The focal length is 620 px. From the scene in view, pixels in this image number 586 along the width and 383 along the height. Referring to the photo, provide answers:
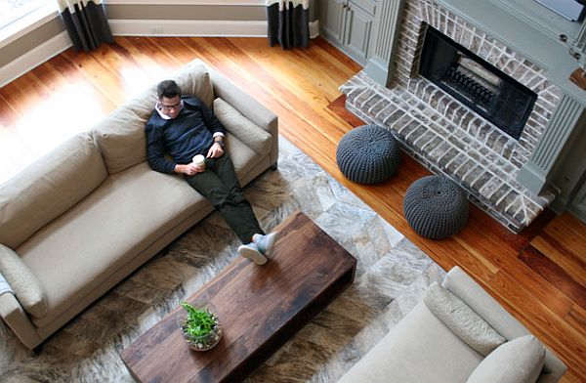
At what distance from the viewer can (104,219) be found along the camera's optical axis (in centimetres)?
382

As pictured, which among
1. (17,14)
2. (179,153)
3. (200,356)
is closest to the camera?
(200,356)

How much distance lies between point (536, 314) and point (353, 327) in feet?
3.81

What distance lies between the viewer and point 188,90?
415 centimetres

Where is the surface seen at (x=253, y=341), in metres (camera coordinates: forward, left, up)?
(3.36, 0.21, -0.81)

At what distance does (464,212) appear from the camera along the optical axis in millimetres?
4090

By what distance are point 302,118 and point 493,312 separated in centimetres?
223

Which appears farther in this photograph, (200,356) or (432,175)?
(432,175)

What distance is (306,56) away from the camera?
5.23 meters

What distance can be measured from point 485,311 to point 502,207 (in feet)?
3.81

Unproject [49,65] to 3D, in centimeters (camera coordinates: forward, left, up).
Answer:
(511, 200, 103)

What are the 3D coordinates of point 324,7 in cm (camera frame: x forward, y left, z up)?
(514, -26, 152)

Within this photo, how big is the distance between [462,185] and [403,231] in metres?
0.54

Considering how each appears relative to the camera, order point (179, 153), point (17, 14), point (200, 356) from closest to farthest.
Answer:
point (200, 356)
point (179, 153)
point (17, 14)

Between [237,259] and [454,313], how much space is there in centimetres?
128

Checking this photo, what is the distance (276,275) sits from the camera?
142 inches

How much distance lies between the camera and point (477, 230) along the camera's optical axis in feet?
14.0

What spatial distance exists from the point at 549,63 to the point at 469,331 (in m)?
1.59

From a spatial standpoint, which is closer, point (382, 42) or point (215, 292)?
point (215, 292)

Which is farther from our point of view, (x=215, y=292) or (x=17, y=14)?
(x=17, y=14)

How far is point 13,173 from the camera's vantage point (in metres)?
4.50

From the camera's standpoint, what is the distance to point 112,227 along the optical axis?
12.4 feet

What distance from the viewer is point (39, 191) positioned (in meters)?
3.69
